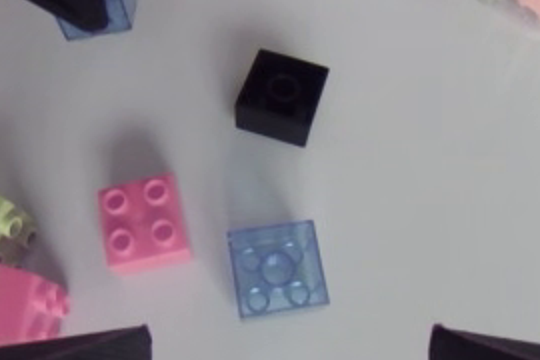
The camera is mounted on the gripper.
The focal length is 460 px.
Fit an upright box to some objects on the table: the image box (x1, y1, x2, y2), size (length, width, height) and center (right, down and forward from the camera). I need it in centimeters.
1. black toy brick: [236, 50, 328, 148]; [3.4, 3.2, 2.3]; [0.5, -3.3, 19.5] cm

